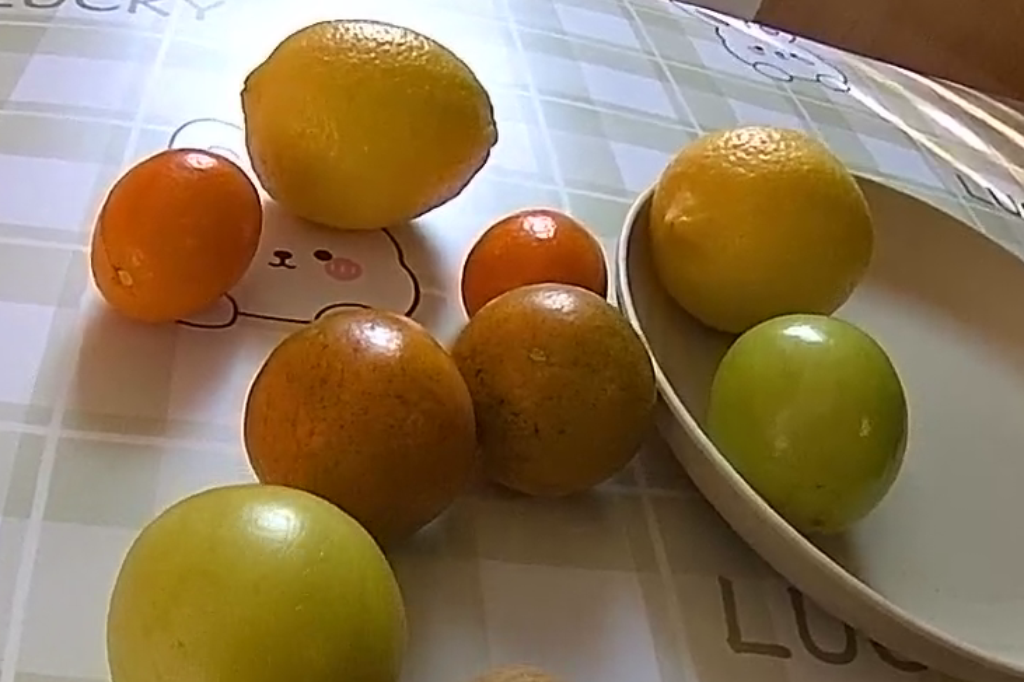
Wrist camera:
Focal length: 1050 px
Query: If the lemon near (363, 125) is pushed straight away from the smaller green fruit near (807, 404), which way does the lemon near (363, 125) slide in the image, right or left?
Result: left
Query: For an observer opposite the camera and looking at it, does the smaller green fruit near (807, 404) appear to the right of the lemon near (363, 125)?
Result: no
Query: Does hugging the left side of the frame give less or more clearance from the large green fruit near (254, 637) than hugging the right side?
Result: less
